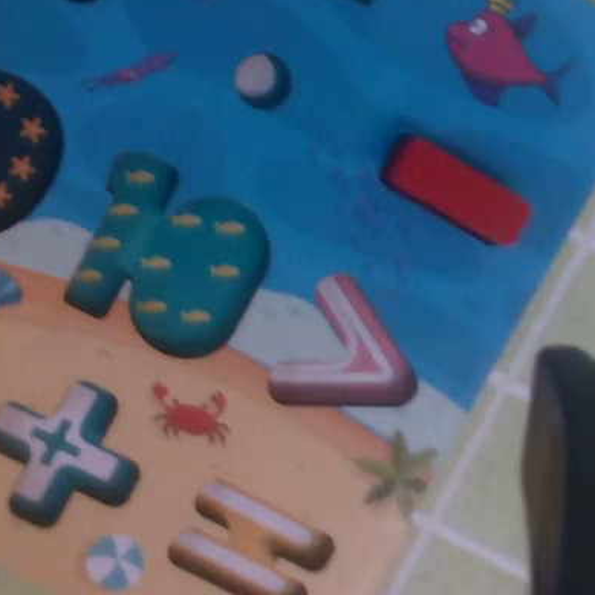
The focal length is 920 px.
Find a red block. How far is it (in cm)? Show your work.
Position in the image: (425, 173)
Edge pixels: (390, 153), (523, 228)
Size in pixels = sqrt((523 - 390)**2 + (228 - 153)**2) = 153 px
Actual size ~ 3.7 cm
Distance = focal length * actual size / size in pixels = 920 * 3.7 / 153 = 22.2 cm
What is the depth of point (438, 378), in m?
0.230
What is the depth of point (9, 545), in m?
0.227
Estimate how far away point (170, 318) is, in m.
0.223
